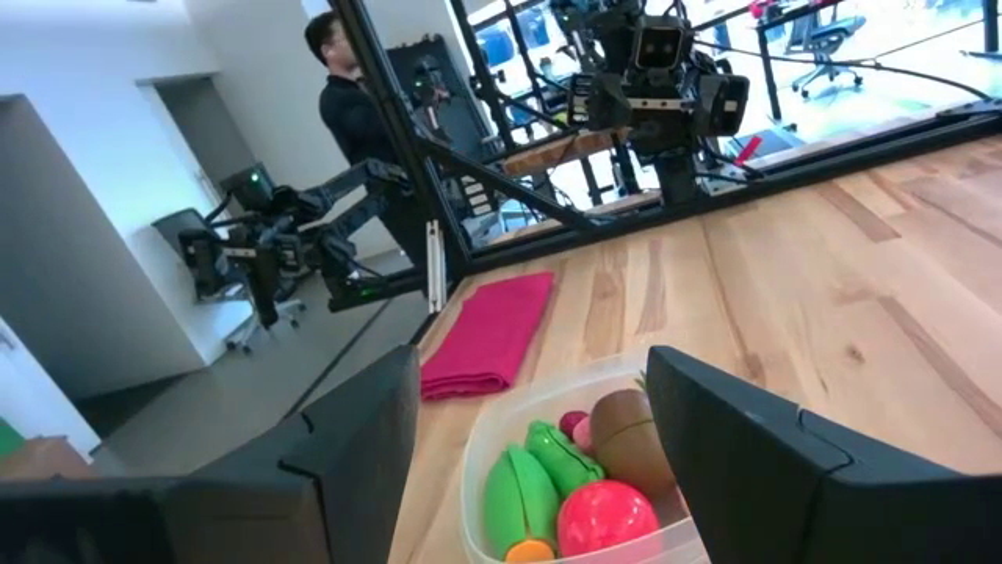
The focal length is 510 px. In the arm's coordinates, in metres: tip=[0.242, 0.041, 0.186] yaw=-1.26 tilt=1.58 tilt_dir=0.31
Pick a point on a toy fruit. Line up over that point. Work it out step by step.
Toy fruit: pixel (520, 492)
Where the gripper would land: below the picture
Error right in the picture ≈ -0.060 m
Error up in the picture ≈ 0.154 m
Picture right, in the arm's axes = (cos(yaw), sin(yaw)) = (cos(-1.26), sin(-1.26)) = (0.306, -0.952)
Picture up, in the arm's axes = (-sin(yaw), cos(yaw)) = (0.952, 0.306)
Move = error right × picture right + error up × picture up = -0.060 × (0.306, -0.952) + 0.154 × (0.952, 0.306) = (0.128, 0.104) m
Goal = tip + move = (0.242, 0.041) + (0.128, 0.104) = (0.370, 0.145) m
Length of the move = √(0.128² + 0.104²) = 0.165 m
Lined up before the move (within 0.02 m)? 0.165 ≥ 0.02, so no
